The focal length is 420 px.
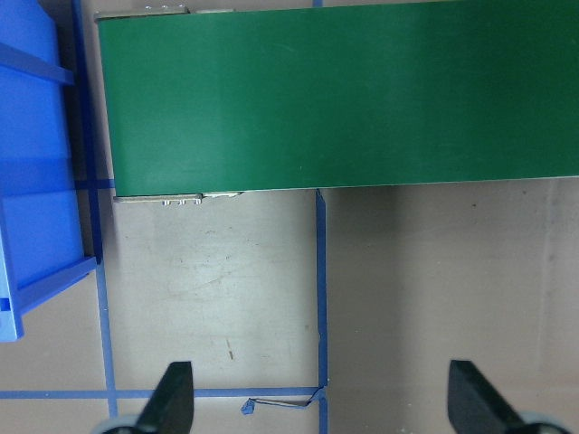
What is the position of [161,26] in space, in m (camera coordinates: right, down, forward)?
(-0.110, -0.162, 0.352)

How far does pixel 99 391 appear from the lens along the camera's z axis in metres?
0.476

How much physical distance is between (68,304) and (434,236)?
0.405 metres

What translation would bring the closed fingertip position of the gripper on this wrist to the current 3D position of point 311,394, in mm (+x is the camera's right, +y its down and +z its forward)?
(10, 141, 313)

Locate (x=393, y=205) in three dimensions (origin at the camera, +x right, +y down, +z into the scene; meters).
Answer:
(0.107, -0.014, 0.441)

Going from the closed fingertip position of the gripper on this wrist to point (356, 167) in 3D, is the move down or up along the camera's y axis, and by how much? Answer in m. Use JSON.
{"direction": "up", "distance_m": 0.102}

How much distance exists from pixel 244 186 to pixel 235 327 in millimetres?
177

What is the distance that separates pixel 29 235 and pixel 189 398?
11.33 inches

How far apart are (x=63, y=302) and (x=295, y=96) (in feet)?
1.106

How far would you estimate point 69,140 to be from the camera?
1.413ft

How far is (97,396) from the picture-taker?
18.78 inches

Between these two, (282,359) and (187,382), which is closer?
(187,382)

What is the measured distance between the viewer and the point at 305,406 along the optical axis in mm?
475

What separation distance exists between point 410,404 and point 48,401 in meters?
0.413

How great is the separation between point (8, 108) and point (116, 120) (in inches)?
3.15

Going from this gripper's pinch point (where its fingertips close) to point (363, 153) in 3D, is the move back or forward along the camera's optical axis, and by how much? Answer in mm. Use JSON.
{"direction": "forward", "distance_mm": 205}

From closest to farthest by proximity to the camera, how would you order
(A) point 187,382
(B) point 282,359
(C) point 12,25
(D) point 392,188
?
1. (A) point 187,382
2. (C) point 12,25
3. (D) point 392,188
4. (B) point 282,359

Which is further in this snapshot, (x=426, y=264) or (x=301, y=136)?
(x=426, y=264)

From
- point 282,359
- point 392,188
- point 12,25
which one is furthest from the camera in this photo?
point 282,359

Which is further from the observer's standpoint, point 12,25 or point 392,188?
point 392,188

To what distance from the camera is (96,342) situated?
468 mm

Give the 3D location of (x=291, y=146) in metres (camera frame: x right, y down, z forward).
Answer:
(0.000, -0.063, 0.366)

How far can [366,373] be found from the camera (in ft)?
1.539

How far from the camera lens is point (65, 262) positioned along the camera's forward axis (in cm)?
41.1

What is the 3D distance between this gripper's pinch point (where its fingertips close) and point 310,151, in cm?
23.7

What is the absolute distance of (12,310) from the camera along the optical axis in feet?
1.032

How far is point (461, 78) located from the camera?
357 millimetres
